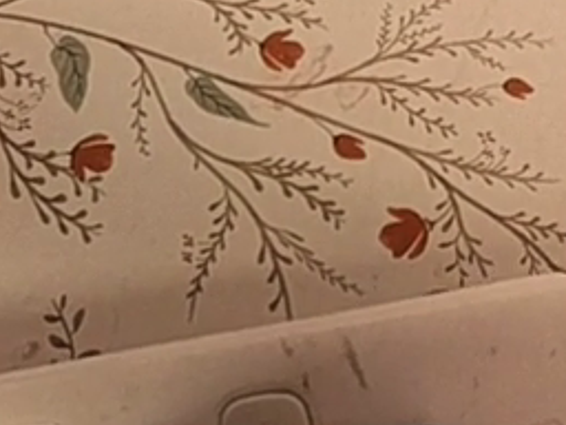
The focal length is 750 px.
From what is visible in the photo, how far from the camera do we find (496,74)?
0.585ft

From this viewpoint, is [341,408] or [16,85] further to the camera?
[16,85]

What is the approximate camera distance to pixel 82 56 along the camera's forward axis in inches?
7.51

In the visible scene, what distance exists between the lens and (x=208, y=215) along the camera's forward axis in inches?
6.80

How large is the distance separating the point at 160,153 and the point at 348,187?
45mm

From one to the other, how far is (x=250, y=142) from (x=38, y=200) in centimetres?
5.4

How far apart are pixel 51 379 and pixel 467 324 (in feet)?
0.237

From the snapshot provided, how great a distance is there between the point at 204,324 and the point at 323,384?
0.049 m

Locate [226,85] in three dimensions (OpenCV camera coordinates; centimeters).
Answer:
(-1.4, -3.1, 18.3)

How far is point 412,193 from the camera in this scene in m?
0.170

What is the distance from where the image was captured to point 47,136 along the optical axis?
184 mm

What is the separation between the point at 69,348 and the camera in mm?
166

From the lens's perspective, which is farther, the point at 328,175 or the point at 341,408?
the point at 328,175

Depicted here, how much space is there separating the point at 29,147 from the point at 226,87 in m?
0.052

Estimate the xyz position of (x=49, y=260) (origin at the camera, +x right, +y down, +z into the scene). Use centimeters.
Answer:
(-5.5, 1.0, 17.3)

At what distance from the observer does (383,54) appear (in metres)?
0.182

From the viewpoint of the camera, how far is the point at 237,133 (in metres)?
0.179

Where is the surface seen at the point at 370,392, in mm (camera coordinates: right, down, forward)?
(14, 30, 122)

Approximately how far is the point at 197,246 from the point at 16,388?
2.27 inches

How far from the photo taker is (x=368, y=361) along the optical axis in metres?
0.122
